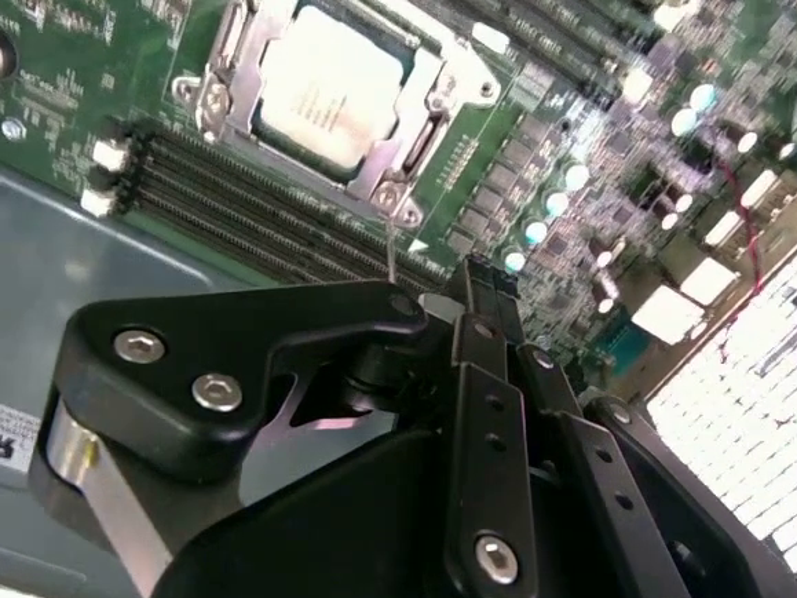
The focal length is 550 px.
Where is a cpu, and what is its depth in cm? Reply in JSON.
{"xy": [332, 90], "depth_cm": 18.8}
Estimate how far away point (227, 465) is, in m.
0.07
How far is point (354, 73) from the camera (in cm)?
18.6
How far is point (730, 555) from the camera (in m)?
0.09
